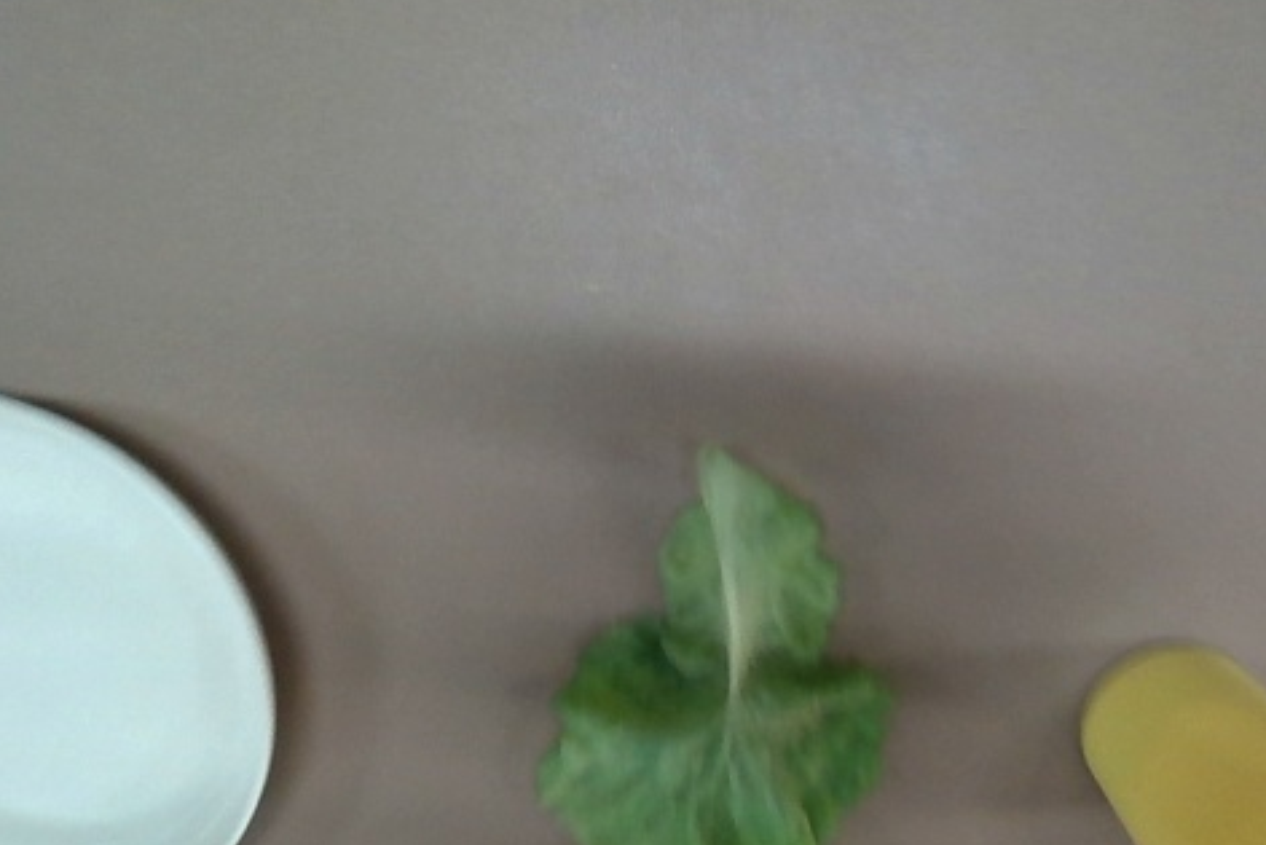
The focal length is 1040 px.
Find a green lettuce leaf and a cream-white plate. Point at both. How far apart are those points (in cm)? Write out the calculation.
Green lettuce leaf: at (704, 768), depth ≈ 36.0 cm
Cream-white plate: at (84, 653), depth ≈ 35.8 cm
Offset across the image ≈ 21.9 cm
Depth offset = 36.0 − 35.8 = 0.2 cm
Distance = √(offset across the image² + depth offset²) = √(21.9² + 0.2²) = 21.9 cm
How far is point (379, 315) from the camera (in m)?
0.333
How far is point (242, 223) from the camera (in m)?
0.325
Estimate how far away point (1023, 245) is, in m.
0.327
